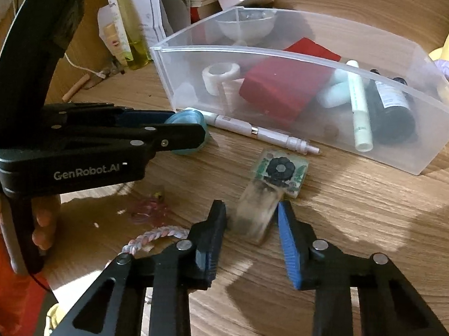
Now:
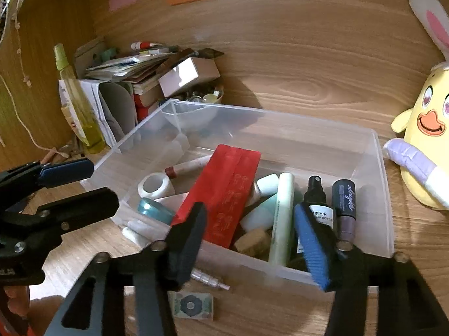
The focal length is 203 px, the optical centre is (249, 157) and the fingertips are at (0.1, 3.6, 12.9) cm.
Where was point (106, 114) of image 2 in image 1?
[163, 21]
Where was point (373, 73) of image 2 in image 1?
[409, 13]
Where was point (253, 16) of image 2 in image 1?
out of view
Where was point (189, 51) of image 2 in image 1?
out of view
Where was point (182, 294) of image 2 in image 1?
[273, 155]
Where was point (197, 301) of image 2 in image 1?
[289, 164]
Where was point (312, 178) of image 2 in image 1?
[372, 71]
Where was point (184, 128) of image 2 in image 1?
[243, 37]
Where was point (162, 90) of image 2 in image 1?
[220, 5]
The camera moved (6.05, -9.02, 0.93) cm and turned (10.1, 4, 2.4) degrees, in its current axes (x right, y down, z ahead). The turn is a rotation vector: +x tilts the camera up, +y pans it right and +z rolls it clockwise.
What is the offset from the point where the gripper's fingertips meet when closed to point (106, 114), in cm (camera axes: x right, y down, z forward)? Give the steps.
In image 1: (163, 21)
Lens distortion: too large to triangulate
Estimated depth: about 24.1 cm
Right of the camera: about -21.3 cm
Down from the camera: about -6.4 cm
From the fingertips = (right, down, depth) - fingertips = (-21.3, -6.4, 24.1) - (0.1, 3.6, 12.9) = (-21.4, -10.0, 11.2) cm
Between the fingers? no
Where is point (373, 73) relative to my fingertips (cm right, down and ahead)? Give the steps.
In image 1: (409, 13)
Lens distortion: too large to triangulate
Estimated depth: about 23.6 cm
Right of the camera: about 18.0 cm
Down from the camera: about -12.2 cm
From the fingertips = (right, down, depth) - fingertips = (18.0, -12.2, 23.6) - (0.1, 3.6, 12.9) = (17.9, -15.8, 10.7) cm
Between the fingers? no
